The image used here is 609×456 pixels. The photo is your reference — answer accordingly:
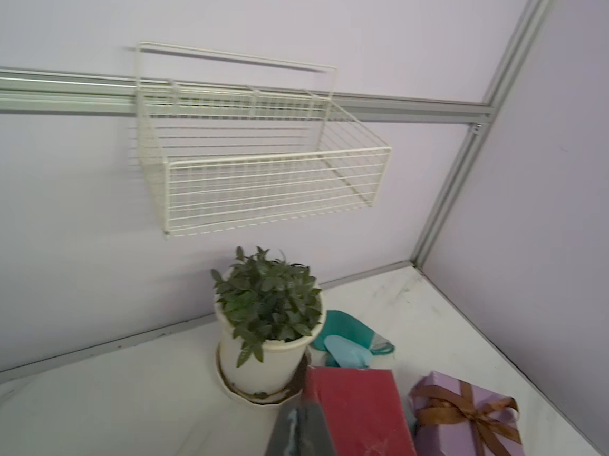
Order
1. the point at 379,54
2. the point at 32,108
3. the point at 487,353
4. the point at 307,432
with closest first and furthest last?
the point at 307,432
the point at 32,108
the point at 379,54
the point at 487,353

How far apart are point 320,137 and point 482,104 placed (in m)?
0.407

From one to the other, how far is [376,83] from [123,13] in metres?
0.373

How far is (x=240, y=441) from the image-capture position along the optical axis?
512mm

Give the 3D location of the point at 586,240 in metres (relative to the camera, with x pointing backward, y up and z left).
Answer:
(-0.660, -0.022, -0.526)

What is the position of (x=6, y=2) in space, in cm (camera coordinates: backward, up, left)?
(-31.5, 19.0, 26.7)

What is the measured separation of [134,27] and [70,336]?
44.3 centimetres

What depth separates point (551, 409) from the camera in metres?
0.680

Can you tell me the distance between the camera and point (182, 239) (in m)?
0.563

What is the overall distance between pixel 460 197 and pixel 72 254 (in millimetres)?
801

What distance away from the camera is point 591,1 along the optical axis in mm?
598

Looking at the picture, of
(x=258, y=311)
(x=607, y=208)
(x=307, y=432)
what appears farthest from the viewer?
(x=607, y=208)

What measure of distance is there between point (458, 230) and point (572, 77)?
373mm

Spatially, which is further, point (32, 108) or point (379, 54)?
point (379, 54)

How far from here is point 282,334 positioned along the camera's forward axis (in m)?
0.459

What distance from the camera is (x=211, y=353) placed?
0.609 metres

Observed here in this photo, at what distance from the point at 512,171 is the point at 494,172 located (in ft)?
0.128

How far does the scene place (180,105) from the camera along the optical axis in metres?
0.423

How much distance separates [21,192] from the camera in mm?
410

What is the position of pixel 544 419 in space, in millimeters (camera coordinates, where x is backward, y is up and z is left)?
(-658, -332, -443)

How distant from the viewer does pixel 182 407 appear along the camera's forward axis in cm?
53.0

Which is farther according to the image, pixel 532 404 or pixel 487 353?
pixel 487 353

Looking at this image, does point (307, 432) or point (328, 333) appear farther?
point (328, 333)
